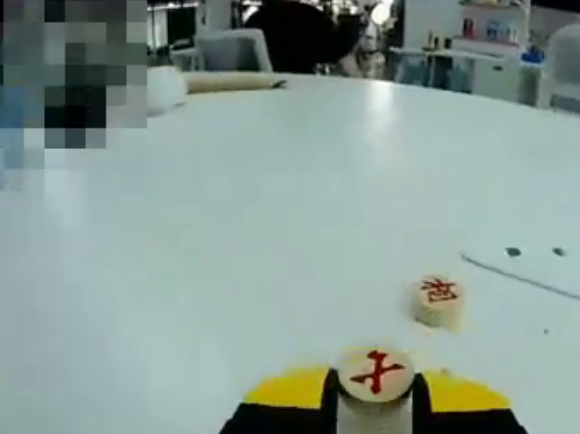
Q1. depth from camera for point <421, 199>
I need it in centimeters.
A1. 27.4 centimeters

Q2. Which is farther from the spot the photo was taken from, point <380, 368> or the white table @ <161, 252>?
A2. the white table @ <161, 252>

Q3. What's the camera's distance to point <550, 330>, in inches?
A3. 5.5 inches

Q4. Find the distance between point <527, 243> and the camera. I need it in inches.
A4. 8.1 inches

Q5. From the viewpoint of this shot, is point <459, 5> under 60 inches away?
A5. no

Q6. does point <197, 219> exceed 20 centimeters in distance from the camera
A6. yes

